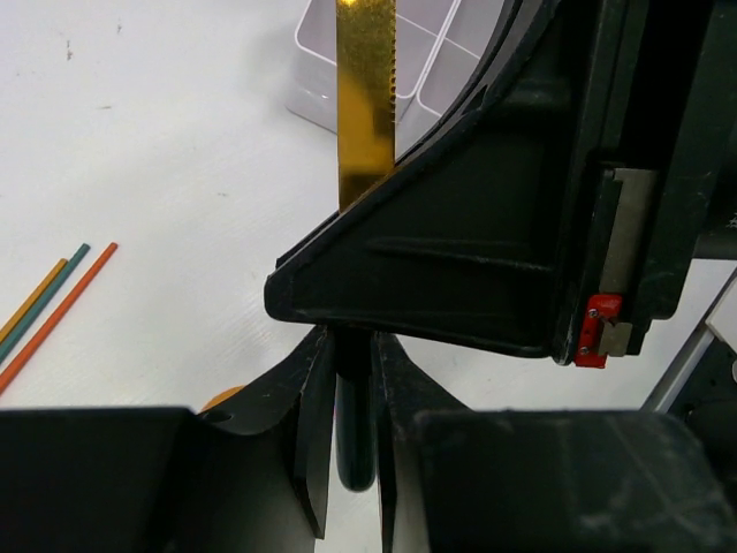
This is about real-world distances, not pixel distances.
Input: Judging from the image, how far is point 555,330 from point 557,214? No need to be exact.
Output: 3 cm.
Input: Depth reading at point 101,251? No need to be exact.
Output: 30 cm.
Input: What's the as-the-crow-flies distance from point 184,267 to point 105,152? No need to be exact.
Output: 10 cm.
